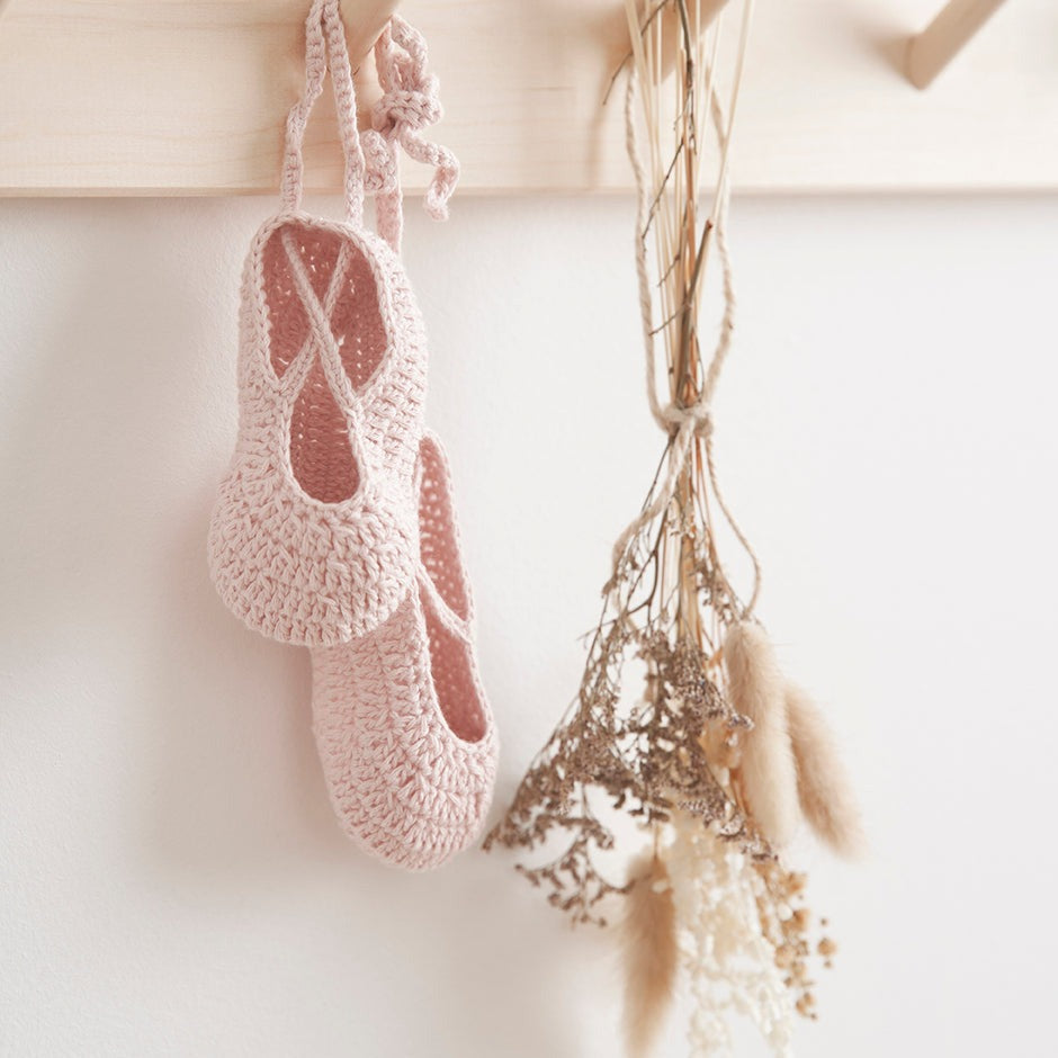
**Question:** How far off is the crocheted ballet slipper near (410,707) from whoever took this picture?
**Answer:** about 471 millimeters

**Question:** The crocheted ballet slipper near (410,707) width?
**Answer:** about 45 millimeters

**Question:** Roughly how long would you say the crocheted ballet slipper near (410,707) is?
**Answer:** about 110 millimeters

